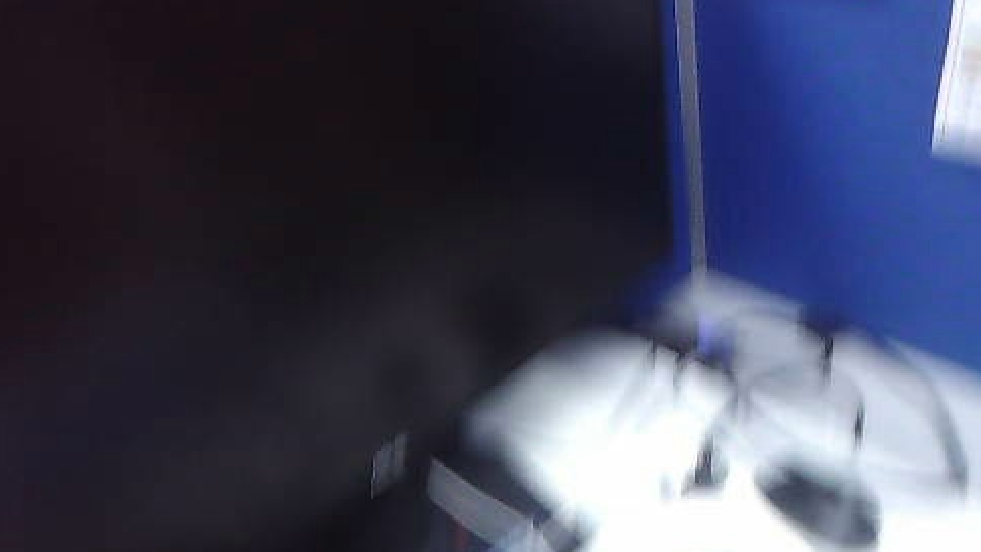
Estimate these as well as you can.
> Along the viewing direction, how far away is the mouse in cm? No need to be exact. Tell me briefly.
The range from the camera to the mouse is 69 centimetres.
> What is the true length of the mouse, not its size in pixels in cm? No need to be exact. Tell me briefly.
Tip to tip, the mouse measures about 9 centimetres.
